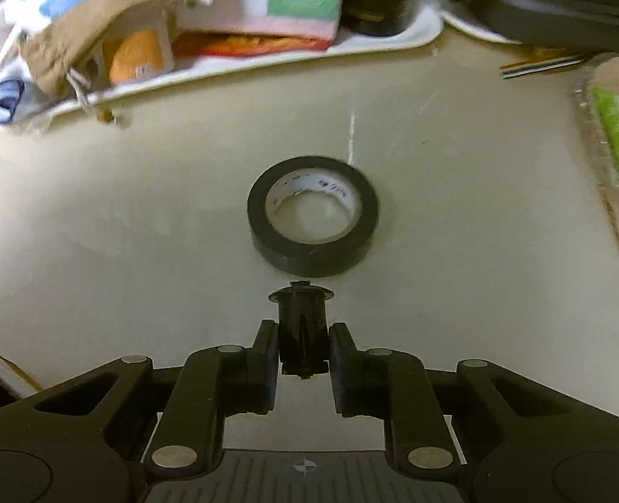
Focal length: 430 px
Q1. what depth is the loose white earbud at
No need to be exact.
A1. There isn't a loose white earbud in this view.

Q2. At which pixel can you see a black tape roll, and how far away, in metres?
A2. (312, 222), 0.26 meters

